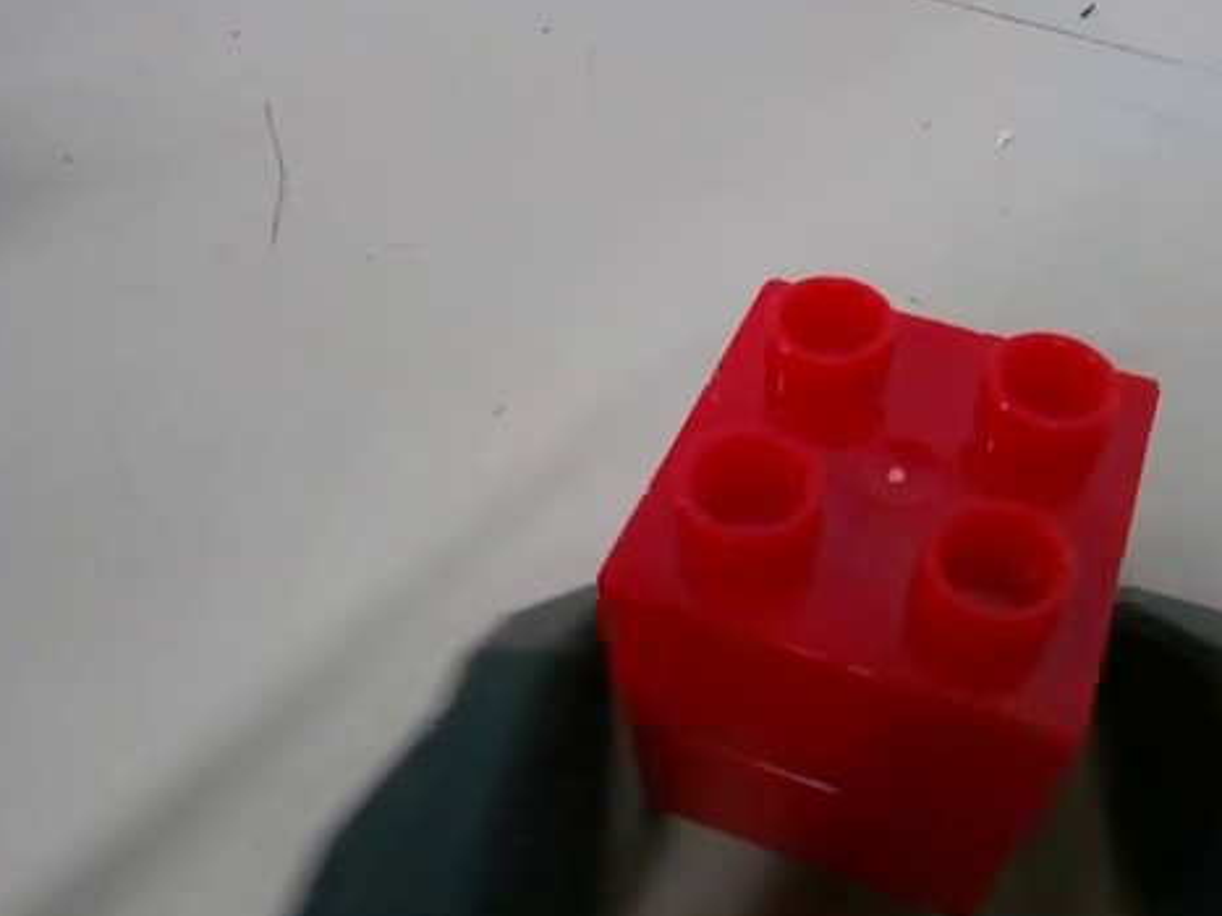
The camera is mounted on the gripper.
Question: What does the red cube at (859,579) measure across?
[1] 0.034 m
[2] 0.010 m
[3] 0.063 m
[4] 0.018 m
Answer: 1

